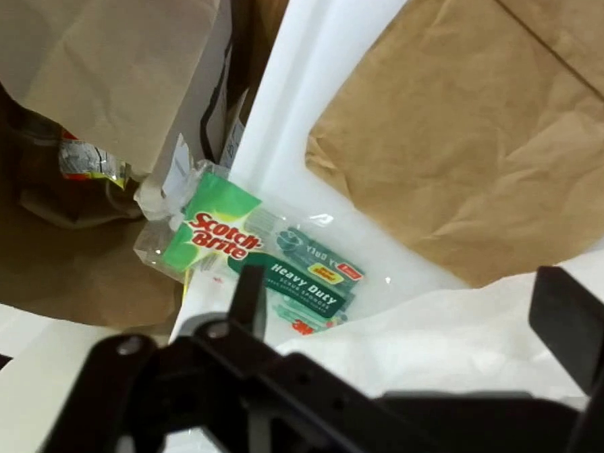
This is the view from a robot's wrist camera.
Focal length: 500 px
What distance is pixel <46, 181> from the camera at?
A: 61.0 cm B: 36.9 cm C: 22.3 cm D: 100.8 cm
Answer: A
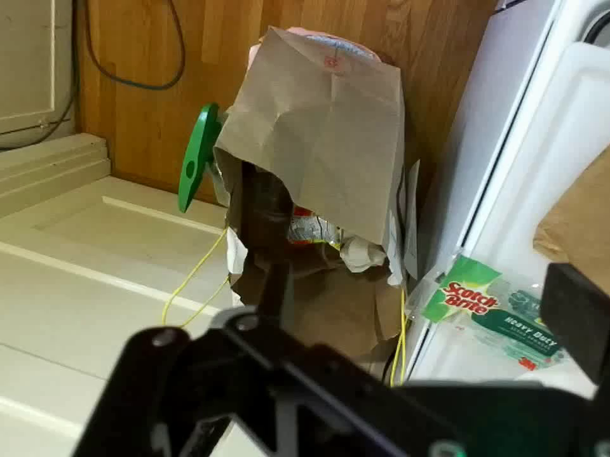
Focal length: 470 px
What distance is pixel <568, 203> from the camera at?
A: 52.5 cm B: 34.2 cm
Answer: B
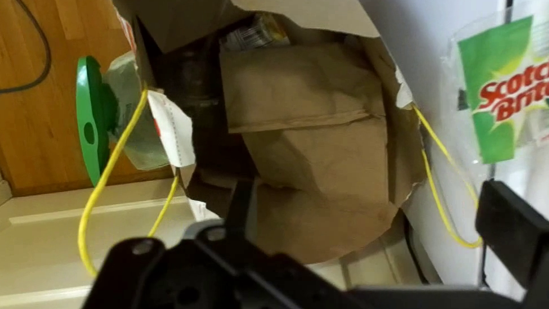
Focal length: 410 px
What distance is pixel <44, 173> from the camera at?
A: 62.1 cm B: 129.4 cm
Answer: B
